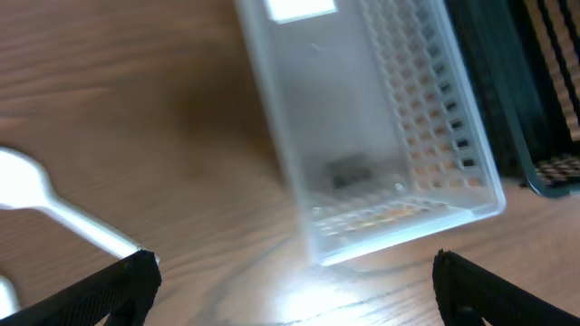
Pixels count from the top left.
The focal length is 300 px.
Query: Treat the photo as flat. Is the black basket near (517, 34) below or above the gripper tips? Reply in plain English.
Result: The black basket near (517, 34) appears above the gripper tips in the photo.
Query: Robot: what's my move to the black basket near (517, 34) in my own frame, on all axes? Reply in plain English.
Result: I'd say 22.2 cm right, 6.0 cm up and 24.5 cm forward.
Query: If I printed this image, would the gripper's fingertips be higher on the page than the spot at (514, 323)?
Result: Yes.
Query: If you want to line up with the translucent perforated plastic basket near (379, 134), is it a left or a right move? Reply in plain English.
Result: My answer: right.
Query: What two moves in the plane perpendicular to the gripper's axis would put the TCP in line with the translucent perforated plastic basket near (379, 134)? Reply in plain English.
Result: The sideways and vertical offset from the gripper's axis to the translucent perforated plastic basket near (379, 134) is 8.0 cm right and 2.3 cm down.
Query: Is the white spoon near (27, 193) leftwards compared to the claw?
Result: yes
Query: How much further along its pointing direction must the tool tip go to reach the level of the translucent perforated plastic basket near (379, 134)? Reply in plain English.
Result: 18.6 cm from the fingertips.
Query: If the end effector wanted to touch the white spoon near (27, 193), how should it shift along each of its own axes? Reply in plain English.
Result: Measured from the fingertips in the tool frame, the white spoon near (27, 193) lies 21.9 cm left, 5.6 cm down and 13.4 cm forward.
